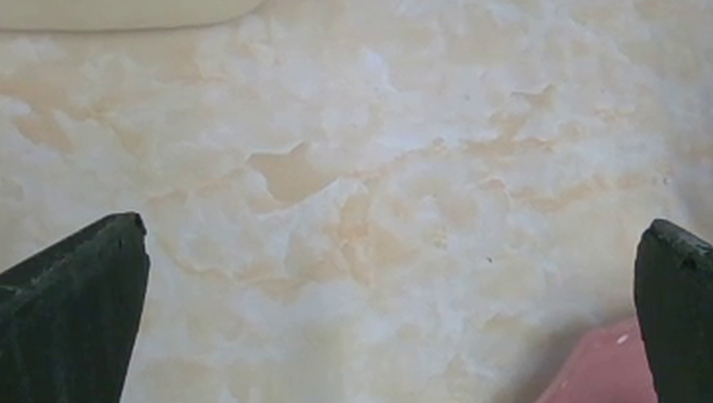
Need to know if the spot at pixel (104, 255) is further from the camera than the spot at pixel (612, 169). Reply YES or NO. NO
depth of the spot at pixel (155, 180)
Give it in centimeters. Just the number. 38.7
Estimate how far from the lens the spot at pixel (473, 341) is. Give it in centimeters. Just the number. 40.5
